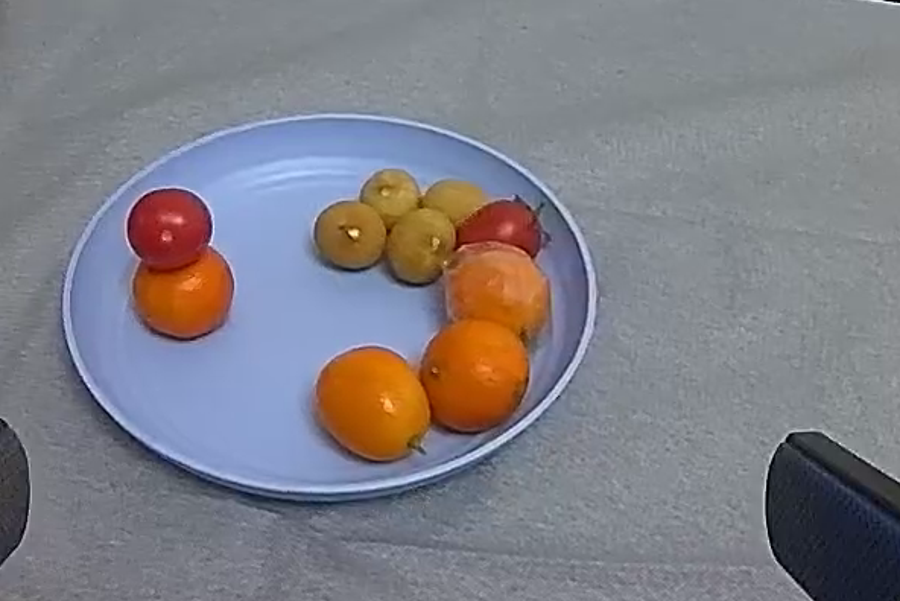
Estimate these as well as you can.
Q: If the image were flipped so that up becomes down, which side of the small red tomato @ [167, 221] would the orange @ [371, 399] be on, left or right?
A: right
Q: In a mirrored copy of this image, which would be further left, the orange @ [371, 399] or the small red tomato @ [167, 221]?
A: the orange
